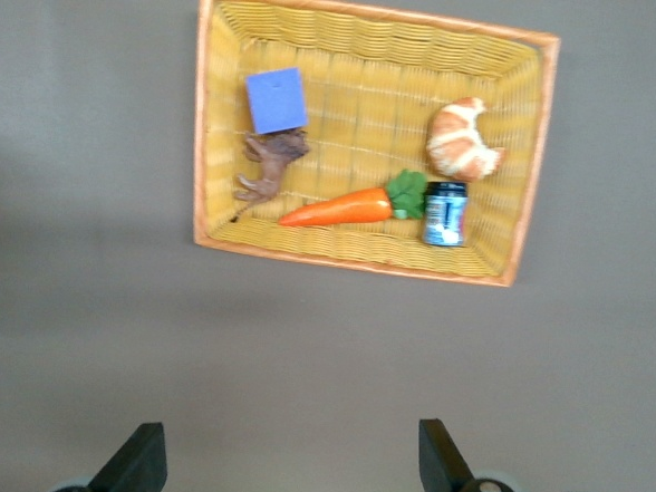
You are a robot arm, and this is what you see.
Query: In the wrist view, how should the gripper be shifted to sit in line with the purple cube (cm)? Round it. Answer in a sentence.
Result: Pointing the fingers straight at the purple cube calls for a shift of 4 cm left and 21 cm up.
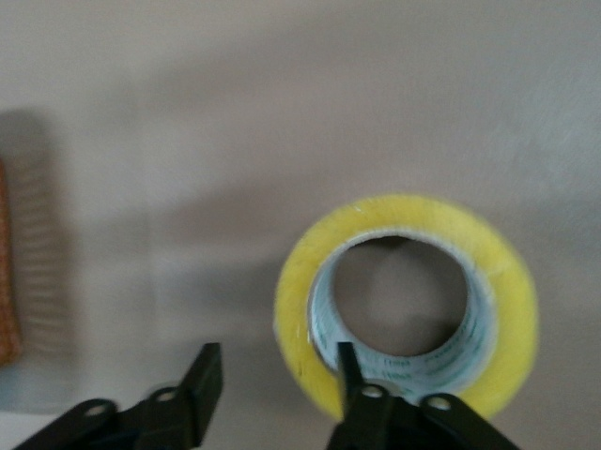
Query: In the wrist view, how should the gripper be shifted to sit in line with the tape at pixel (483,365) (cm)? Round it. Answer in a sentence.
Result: Pointing the fingers straight at the tape calls for a shift of 9 cm right and 0 cm down.
